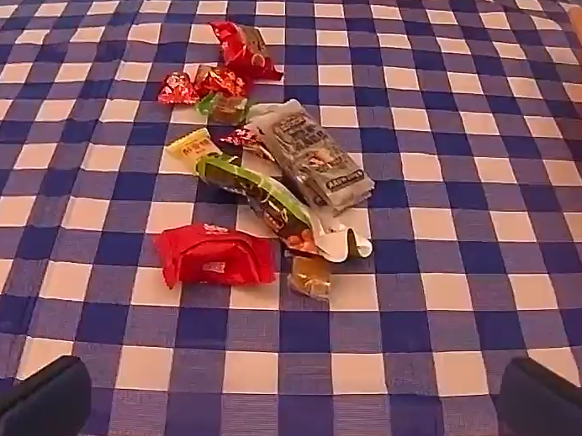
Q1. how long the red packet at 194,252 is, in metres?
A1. 0.064

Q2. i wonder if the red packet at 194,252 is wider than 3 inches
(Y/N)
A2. N

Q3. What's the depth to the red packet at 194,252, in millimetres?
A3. 342

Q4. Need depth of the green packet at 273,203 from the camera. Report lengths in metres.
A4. 0.375

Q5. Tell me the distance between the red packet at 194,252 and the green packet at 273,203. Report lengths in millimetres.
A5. 60

